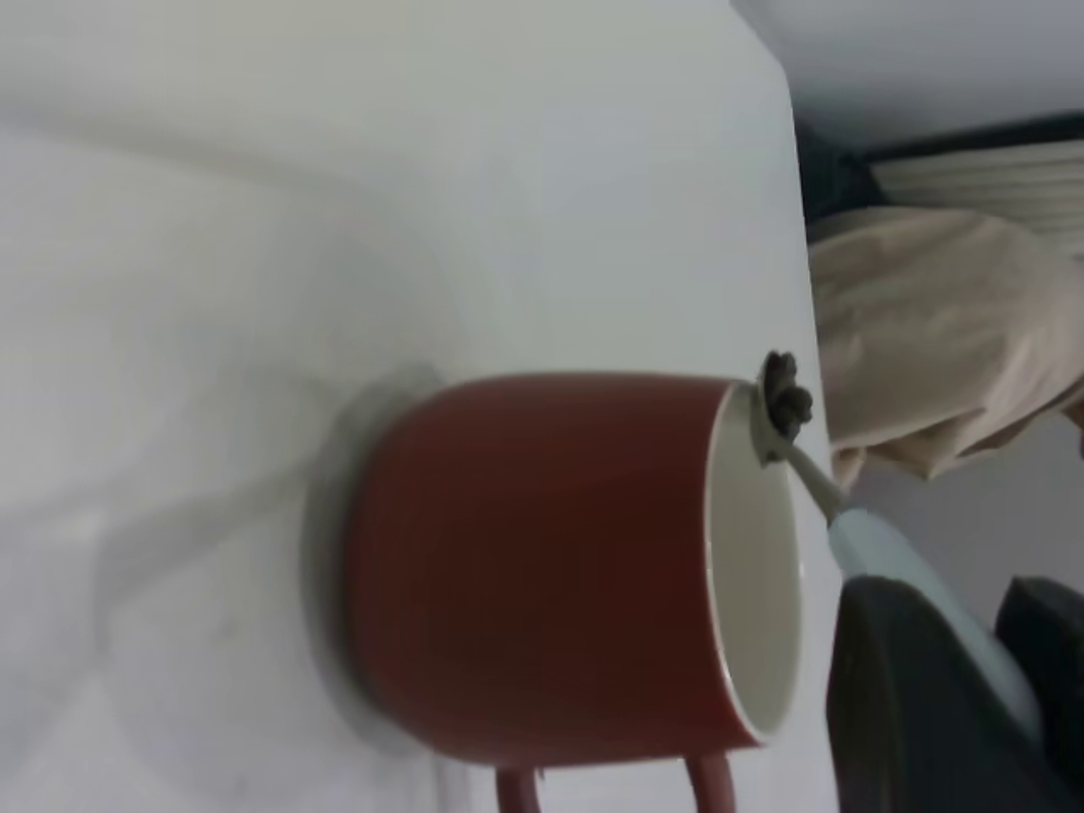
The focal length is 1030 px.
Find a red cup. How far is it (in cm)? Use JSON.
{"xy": [573, 593], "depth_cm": 20.0}
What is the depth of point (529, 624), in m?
0.204
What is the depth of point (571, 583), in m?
0.200
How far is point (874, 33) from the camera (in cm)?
77.0
